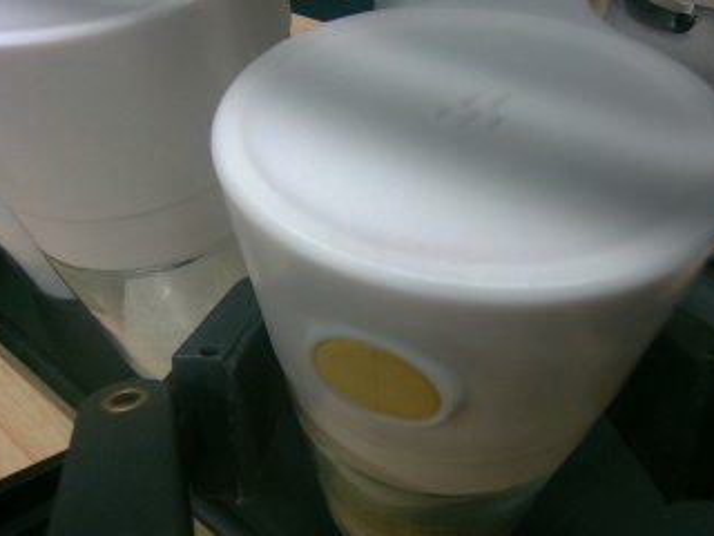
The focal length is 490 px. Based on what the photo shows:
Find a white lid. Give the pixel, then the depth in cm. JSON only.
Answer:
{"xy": [480, 190], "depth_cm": 5.1}

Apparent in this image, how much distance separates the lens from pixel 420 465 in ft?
0.230

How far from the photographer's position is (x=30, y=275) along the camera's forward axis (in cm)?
21.1

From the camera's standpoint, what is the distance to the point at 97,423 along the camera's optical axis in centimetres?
6.3

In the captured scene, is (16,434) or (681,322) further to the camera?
(16,434)

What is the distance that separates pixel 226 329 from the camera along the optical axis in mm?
78

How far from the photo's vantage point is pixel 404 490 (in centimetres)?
7.8

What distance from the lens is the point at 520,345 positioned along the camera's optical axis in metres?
0.048

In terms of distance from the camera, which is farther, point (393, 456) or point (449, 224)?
point (393, 456)

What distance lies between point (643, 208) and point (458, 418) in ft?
0.105

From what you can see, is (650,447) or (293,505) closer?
(650,447)

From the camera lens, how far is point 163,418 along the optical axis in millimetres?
64

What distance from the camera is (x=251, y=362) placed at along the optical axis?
0.076 metres

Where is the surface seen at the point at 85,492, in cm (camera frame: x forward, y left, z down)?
(5.4, 2.9, 2.4)

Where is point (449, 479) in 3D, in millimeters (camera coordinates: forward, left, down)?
(73, -14, 32)

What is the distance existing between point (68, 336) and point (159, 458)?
0.546 feet

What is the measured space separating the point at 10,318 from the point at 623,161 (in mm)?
233

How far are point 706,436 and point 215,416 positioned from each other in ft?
0.238
